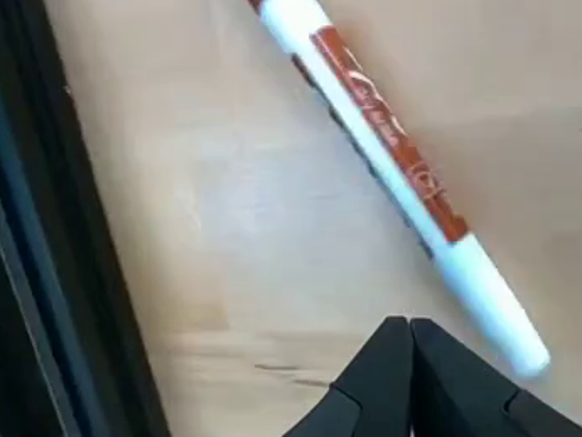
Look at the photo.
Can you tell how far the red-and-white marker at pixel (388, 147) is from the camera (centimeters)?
10.2 cm

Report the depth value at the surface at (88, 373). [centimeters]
16.1 cm

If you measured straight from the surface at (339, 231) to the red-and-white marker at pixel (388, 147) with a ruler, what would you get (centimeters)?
2.5 cm

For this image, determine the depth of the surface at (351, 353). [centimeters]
12.7 cm

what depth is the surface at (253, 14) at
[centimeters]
11.6 cm

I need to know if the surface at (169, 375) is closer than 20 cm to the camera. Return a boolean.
true

